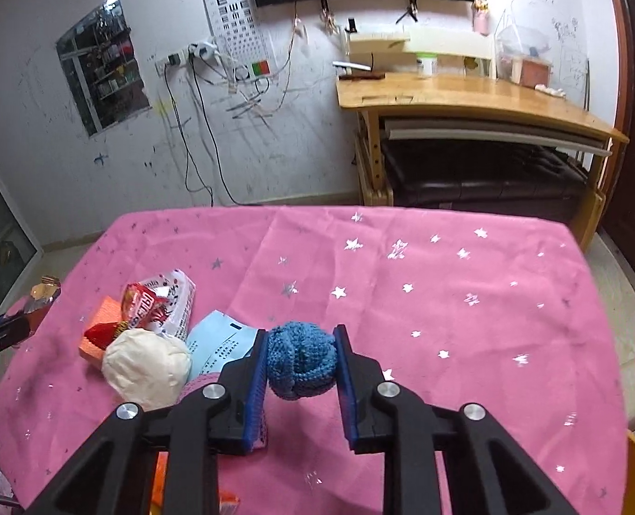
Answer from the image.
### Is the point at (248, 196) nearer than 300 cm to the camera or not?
yes

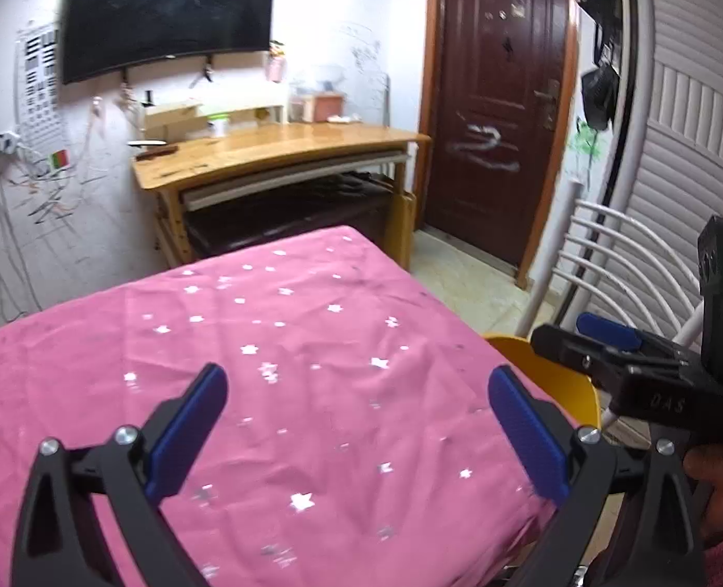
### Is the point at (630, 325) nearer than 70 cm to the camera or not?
yes

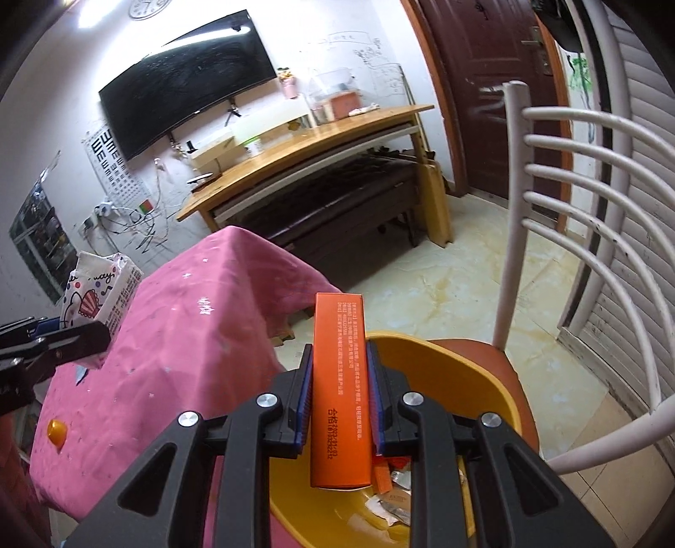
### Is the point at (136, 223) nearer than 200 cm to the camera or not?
yes

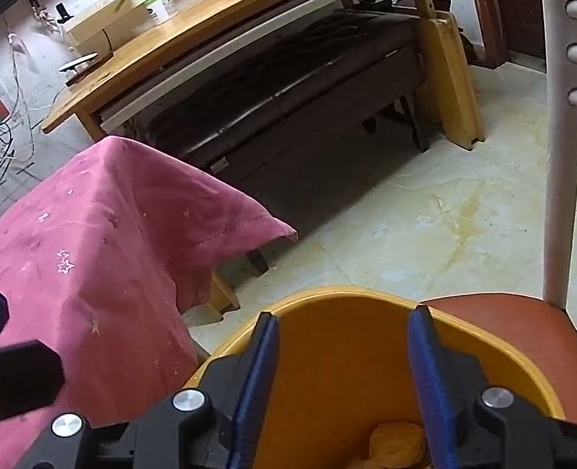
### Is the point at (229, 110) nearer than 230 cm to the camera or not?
yes

